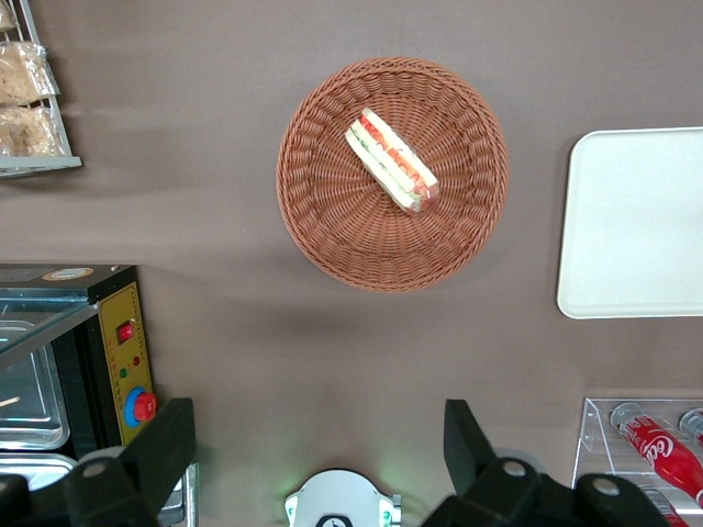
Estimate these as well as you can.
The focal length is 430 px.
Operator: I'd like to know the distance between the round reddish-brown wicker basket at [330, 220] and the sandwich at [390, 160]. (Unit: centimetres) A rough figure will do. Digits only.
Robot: 15
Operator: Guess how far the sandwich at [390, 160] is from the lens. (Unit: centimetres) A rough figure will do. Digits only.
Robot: 49
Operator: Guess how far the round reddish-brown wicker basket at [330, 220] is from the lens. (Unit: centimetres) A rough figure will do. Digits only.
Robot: 60
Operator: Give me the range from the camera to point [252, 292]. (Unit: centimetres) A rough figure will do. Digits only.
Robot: 65
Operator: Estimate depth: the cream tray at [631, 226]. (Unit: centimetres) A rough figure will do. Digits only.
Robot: 60
